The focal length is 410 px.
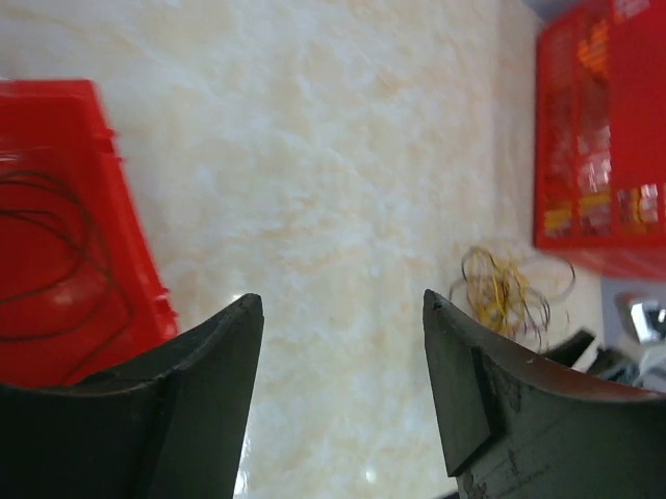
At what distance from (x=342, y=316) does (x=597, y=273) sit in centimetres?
55.3

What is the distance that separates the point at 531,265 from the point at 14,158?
0.60 m

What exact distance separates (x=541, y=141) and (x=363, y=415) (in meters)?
0.50

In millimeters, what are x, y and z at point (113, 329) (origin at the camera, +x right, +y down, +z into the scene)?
(-148, 52, 266)

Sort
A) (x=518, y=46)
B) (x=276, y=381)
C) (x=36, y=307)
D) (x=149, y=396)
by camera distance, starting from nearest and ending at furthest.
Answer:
(x=149, y=396), (x=36, y=307), (x=276, y=381), (x=518, y=46)

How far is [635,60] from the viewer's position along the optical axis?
52.6 cm

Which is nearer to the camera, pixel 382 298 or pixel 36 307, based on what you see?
pixel 36 307

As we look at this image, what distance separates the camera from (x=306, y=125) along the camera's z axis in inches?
14.76

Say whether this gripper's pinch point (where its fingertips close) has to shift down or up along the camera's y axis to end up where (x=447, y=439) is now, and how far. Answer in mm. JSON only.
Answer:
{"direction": "down", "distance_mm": 34}

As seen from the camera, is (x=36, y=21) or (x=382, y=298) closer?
(x=36, y=21)

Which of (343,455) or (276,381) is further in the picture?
(343,455)

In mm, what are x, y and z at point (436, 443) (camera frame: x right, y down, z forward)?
(108, 213, 445)

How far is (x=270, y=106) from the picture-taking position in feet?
1.16

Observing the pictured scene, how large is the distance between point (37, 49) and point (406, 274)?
0.36m

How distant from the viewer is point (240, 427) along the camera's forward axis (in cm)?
11.9

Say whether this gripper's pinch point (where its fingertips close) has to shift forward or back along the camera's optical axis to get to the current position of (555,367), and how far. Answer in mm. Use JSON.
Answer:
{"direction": "back", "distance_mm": 67}

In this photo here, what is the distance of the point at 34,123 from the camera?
20.9 centimetres

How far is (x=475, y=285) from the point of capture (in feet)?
1.68

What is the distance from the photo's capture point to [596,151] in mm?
546

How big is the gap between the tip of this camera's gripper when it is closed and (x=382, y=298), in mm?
271

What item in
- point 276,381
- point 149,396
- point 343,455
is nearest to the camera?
point 149,396

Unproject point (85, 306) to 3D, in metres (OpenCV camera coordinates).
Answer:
(-0.161, 0.036, 0.257)

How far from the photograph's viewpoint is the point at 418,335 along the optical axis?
0.44 m

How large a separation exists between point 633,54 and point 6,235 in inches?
27.48

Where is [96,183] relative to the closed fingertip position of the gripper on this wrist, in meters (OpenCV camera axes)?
(-0.133, -0.056, 0.071)

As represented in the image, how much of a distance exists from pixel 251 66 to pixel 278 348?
241 mm

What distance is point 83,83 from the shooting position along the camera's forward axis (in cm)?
20.0
